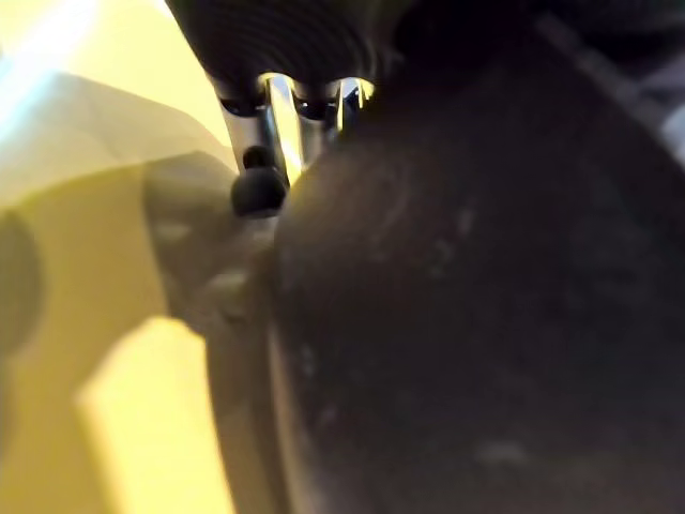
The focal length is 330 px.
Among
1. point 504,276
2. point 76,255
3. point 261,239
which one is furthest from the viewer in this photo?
point 261,239

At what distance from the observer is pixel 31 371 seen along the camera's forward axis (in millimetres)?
71

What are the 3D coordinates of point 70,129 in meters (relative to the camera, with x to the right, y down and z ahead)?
(-0.106, -0.055, 0.126)

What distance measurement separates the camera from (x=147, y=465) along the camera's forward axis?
0.10 meters

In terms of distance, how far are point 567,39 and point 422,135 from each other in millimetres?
20

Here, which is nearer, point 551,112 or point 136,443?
point 551,112

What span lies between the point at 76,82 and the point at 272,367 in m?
0.15

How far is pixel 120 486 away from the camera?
98 mm

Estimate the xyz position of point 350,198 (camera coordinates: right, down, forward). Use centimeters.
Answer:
(0.0, -1.3, 5.9)

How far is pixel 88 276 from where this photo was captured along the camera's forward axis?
0.277 feet

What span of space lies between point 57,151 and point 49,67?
26mm

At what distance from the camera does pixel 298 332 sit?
0.200 feet

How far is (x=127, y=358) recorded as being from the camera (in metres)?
0.08

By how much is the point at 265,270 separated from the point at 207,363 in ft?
0.10

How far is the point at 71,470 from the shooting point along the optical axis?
87 millimetres

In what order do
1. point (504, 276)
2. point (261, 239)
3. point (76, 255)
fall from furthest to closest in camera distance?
point (261, 239) → point (76, 255) → point (504, 276)

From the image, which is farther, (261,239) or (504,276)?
(261,239)

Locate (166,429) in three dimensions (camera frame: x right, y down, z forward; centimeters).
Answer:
(-6.0, 5.1, 11.0)

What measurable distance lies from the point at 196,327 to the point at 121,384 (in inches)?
0.93

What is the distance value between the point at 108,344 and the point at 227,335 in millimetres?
27

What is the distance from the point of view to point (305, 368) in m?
0.06

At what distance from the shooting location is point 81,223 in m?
0.09
